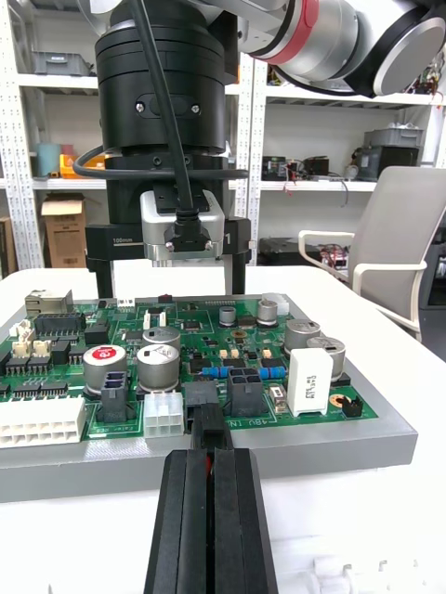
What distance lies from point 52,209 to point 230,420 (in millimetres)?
2332

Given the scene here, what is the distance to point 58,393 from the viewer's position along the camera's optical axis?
6.06 inches

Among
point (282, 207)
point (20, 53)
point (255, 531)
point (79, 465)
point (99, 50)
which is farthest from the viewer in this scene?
point (282, 207)

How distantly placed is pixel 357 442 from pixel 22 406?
0.120m

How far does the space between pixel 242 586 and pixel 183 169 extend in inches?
5.57

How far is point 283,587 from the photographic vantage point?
0.142m

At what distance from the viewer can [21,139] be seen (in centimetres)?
202.7

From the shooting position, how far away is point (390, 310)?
4.007 ft

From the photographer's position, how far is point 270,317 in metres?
0.223

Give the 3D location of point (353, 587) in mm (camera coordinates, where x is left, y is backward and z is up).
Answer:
(-52, -141, -115)

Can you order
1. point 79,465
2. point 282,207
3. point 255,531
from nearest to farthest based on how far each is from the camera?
1. point 255,531
2. point 79,465
3. point 282,207

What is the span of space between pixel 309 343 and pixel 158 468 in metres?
0.084

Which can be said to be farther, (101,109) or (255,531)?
(101,109)

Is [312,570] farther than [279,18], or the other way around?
[279,18]

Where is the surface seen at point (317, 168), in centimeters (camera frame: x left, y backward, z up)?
(-70.8, -264.5, 92.8)

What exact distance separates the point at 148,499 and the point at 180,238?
0.346 feet

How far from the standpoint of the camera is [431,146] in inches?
96.92

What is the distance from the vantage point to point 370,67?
0.351 meters

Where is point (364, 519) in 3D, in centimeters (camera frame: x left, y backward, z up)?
(-5.7, -14.2, -8.9)

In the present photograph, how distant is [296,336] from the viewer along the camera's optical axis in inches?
6.95

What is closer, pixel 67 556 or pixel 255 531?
pixel 255 531

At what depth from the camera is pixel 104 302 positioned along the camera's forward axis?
0.832 feet

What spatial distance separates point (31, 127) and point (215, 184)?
8.093ft
